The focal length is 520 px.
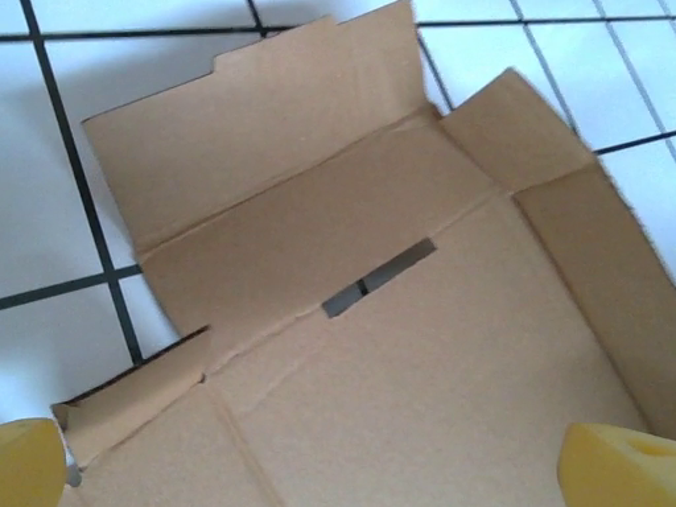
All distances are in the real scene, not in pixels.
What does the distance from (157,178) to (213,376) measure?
7.7 centimetres

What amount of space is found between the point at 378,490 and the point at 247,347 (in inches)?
3.04

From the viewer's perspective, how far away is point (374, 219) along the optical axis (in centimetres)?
24.5

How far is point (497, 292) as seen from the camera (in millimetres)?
263

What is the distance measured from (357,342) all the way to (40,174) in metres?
0.139

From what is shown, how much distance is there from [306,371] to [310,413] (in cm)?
1.6

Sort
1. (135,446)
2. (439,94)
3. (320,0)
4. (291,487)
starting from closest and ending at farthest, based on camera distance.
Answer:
(135,446)
(291,487)
(320,0)
(439,94)

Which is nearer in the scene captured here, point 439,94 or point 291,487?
point 291,487

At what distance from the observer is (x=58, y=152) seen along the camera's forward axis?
0.614 ft

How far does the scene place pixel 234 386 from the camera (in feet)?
0.631

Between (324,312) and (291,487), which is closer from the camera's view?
(291,487)

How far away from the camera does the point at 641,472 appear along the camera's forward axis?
76 mm

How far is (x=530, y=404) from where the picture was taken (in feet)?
0.830

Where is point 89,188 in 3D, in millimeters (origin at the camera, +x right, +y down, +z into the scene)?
(-93, -24, 189)

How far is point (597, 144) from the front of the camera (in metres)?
0.355

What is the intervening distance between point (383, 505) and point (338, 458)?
2.6 centimetres

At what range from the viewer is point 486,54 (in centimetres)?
32.8

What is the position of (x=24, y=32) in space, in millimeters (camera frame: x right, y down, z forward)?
(-122, -86, 194)

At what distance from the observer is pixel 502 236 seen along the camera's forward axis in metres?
0.273

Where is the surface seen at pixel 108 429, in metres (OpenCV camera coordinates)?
(-0.074, 0.057, 0.162)

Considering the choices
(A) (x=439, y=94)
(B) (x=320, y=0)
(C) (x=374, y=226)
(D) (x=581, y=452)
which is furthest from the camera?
(A) (x=439, y=94)

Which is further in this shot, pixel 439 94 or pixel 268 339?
pixel 439 94

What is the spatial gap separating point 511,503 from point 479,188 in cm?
15.1
